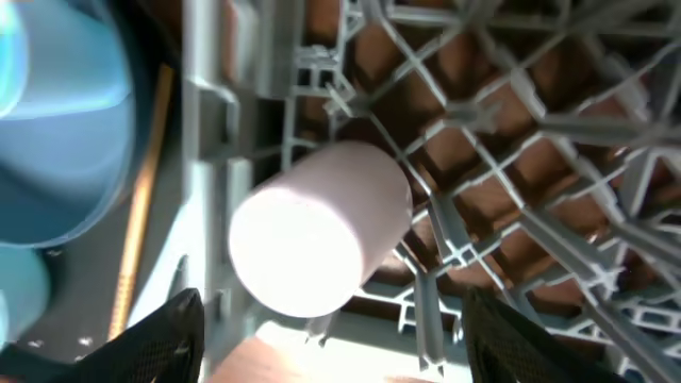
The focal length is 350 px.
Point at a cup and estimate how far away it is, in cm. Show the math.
Pixel: (320, 223)
Edges: (277, 178), (368, 276)
Apparent span = √((368 - 277)² + (276 - 178)²) = 134 px
True span ≈ 5.3 cm
Depth = focal length × true span / apparent span = 350 × 5.3 / 134 = 13.8 cm
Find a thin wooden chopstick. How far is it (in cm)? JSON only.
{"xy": [143, 192], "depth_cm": 25.6}
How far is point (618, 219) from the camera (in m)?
0.189
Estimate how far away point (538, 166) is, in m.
0.206
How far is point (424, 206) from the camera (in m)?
0.213
